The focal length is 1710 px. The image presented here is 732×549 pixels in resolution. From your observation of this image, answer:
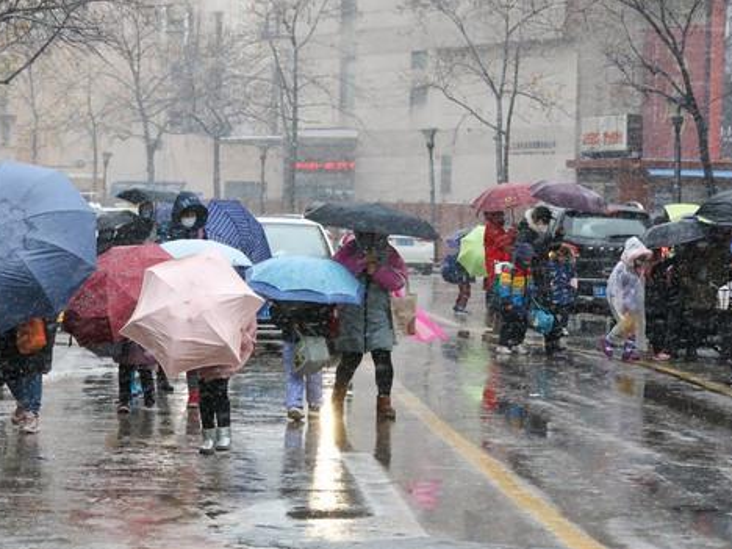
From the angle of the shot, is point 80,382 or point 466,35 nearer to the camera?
point 80,382

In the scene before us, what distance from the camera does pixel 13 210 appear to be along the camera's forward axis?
12.7 m

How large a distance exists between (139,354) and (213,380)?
2.04 meters

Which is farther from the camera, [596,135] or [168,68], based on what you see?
[168,68]

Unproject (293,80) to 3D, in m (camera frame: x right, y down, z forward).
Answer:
(-2.89, -7.70, 67.92)

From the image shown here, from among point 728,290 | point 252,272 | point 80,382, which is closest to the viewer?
point 252,272

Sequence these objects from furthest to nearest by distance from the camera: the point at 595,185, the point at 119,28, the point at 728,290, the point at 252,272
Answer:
the point at 119,28 > the point at 595,185 > the point at 728,290 > the point at 252,272

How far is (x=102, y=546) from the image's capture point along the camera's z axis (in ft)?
27.8

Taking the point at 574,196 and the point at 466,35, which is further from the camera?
the point at 466,35

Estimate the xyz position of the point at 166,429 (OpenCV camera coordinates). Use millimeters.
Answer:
(-1583, 1229, 13543)

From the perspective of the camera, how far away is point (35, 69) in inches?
3024

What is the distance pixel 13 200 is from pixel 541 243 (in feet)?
35.0

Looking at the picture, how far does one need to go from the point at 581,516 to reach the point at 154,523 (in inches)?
95.0

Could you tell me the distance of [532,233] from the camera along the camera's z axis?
21.8m

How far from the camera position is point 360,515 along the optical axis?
31.4ft

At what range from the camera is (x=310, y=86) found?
7525 cm

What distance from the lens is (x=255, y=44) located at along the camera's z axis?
74890mm

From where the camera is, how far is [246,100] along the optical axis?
71063mm

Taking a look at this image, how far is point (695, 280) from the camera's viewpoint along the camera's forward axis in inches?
809

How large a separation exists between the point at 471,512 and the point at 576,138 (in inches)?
2086

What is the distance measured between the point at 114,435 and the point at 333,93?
61.7m

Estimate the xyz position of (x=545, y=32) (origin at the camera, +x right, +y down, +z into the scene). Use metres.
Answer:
(6.33, -8.58, 60.71)

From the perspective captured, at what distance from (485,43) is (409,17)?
250 inches
